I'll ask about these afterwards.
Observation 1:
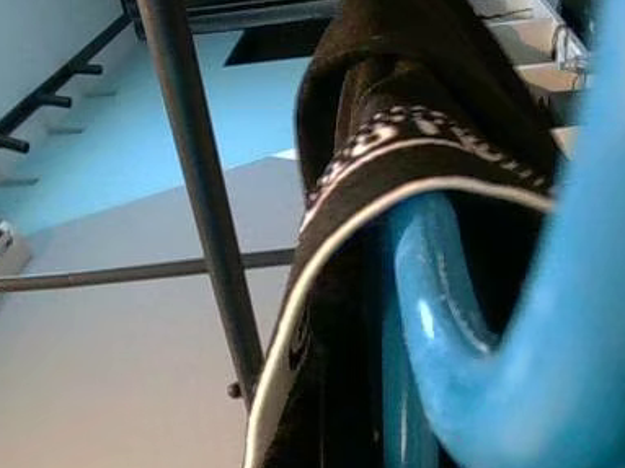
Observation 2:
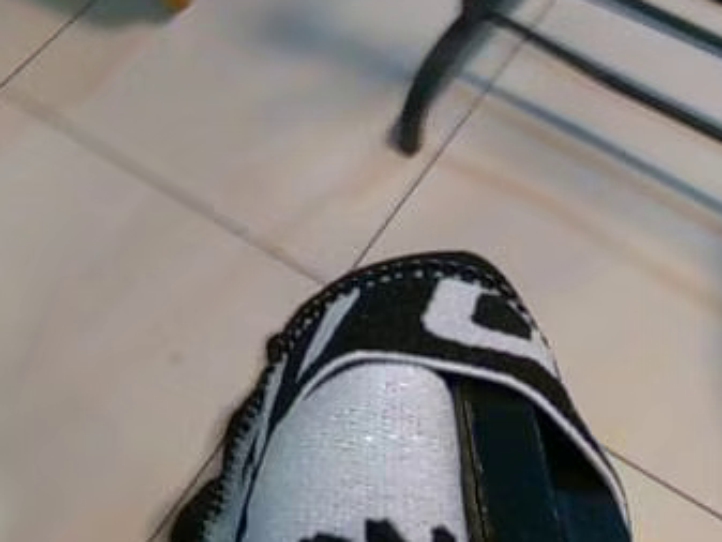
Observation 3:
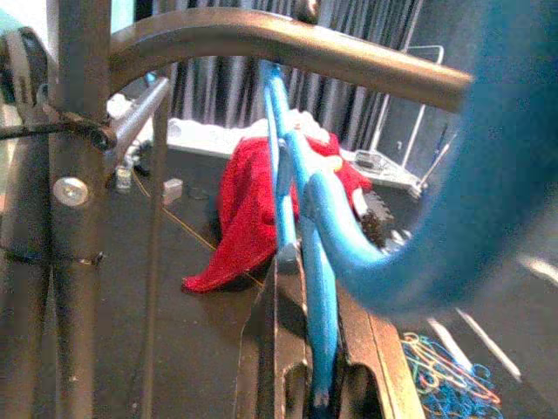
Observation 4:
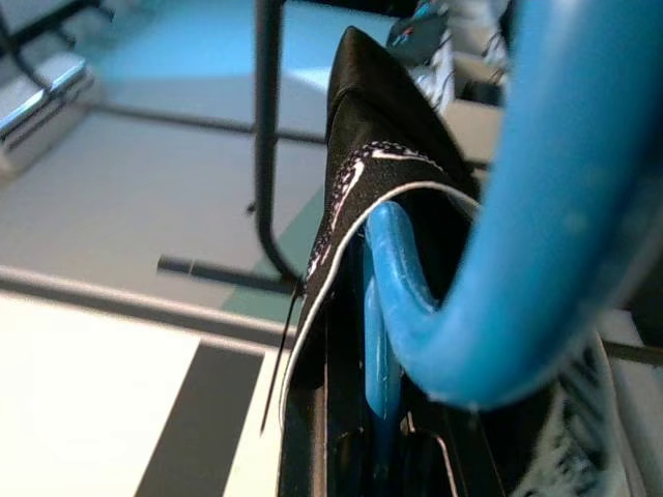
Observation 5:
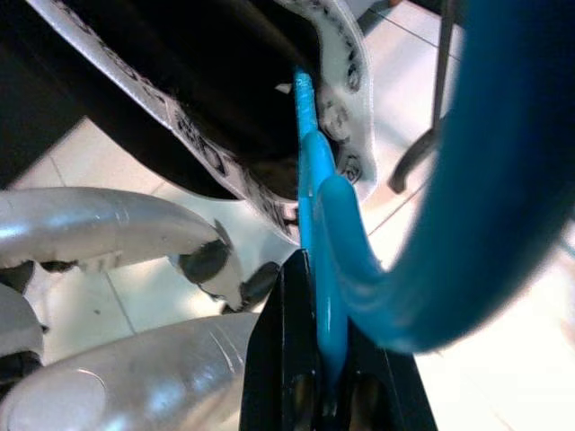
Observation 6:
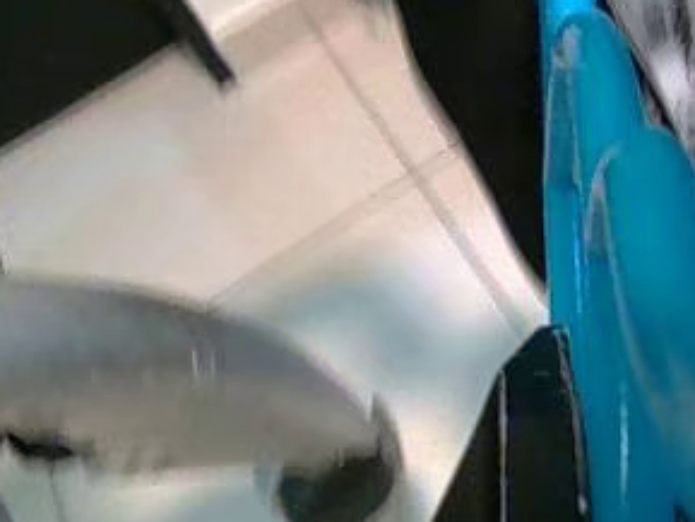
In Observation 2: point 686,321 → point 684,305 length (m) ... 0.020
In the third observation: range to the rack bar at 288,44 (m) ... 0.149
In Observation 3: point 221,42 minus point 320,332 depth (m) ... 0.076
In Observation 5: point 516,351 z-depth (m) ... 0.671
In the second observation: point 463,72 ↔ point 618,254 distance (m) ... 0.314
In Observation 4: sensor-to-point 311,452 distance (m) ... 0.064
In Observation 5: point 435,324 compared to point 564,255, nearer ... point 435,324
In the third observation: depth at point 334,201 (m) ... 0.067
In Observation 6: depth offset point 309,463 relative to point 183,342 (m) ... 0.120
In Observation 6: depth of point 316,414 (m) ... 0.643
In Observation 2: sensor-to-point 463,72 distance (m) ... 1.106
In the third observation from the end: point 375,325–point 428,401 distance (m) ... 0.015
